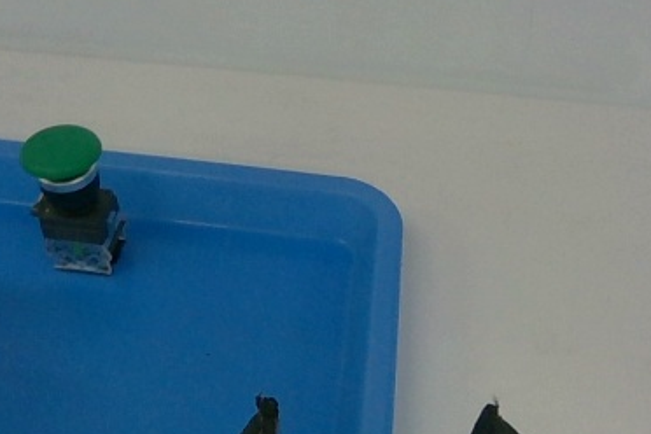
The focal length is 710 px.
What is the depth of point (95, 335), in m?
0.356
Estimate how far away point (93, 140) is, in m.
0.339
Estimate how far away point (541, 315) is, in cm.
38.0
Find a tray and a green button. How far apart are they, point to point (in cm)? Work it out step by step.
Tray: at (41, 417), depth ≈ 32.5 cm
Green button: at (63, 151), depth ≈ 33.5 cm
Difference in the image plane ≈ 12.5 cm
Depth difference = 33.5 − 32.5 = 1.0 cm
Straight-line distance = √(difference in the image plane² + depth difference²) = √(12.5² + 1.0²) = 12.5 cm
